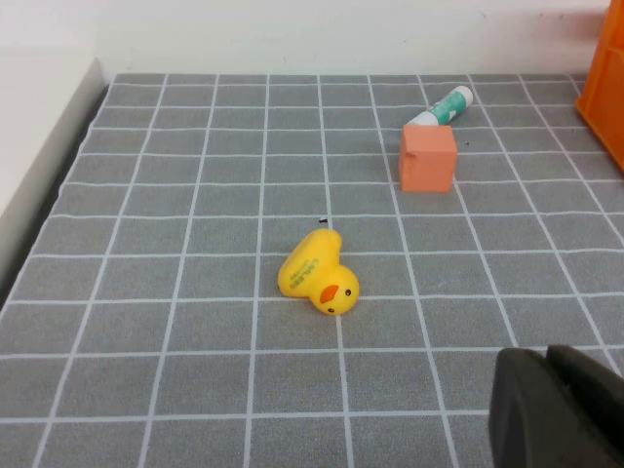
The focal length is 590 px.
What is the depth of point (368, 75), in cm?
54.7
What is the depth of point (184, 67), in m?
0.576
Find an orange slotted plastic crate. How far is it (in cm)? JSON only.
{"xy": [601, 102], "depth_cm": 46.2}
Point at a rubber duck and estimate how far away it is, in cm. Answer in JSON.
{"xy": [313, 273], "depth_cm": 31.0}
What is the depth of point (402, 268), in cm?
35.4
